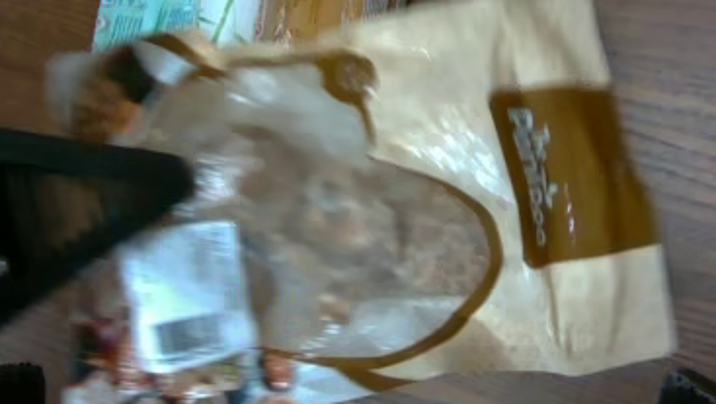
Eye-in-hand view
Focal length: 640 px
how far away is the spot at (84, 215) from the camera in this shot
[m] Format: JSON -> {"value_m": 0.198}
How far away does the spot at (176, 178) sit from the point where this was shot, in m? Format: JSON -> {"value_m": 0.212}
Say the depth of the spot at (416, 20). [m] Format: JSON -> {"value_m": 0.217}
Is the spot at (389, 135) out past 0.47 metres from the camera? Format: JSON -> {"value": false}
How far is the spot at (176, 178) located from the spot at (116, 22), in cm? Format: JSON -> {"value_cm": 21.5}
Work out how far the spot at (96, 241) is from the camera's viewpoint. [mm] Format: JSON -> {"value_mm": 198}
